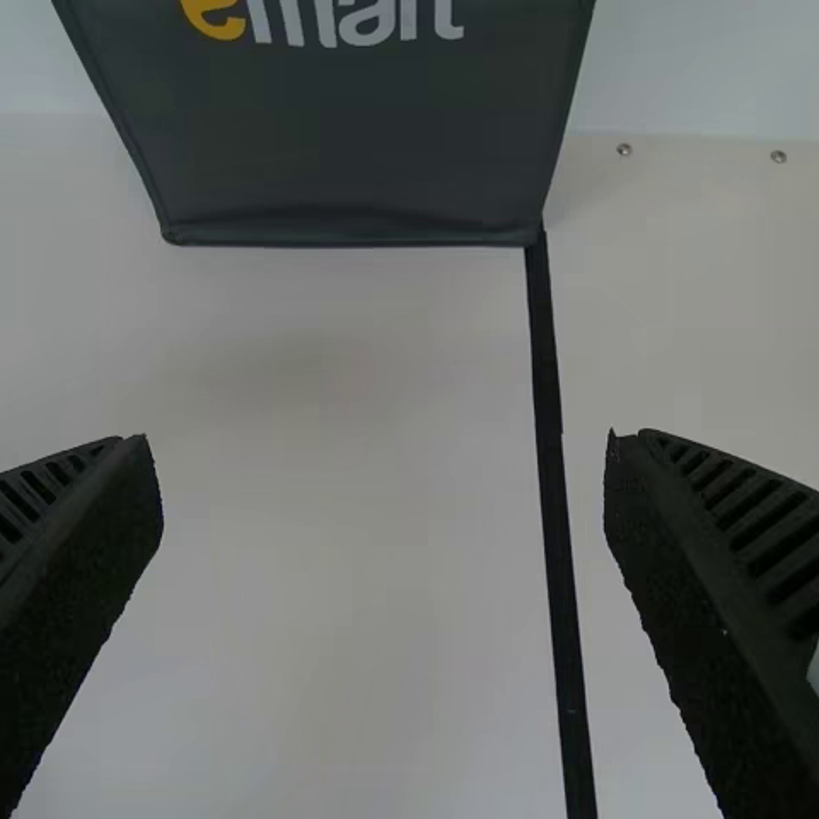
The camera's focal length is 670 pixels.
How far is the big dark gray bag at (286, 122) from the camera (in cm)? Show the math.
Actual size ≈ 28.4 cm
Opposite edges: (116, 122), (563, 122)
Apparent size = 563 - 116 = 447 px
Distance = focal length · actual size / apparent size = 670 · 28.4 / 447 = 42.6 cm
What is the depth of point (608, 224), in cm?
55.4
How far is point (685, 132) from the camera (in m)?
0.599
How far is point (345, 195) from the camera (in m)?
0.480
